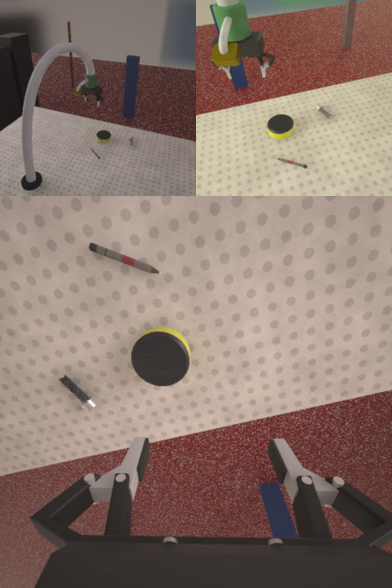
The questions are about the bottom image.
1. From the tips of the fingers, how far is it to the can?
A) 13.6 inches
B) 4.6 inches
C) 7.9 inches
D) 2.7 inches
C
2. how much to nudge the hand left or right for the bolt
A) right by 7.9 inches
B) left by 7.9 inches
B
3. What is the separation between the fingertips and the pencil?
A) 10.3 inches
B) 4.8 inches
A
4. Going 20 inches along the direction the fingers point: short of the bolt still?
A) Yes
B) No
B
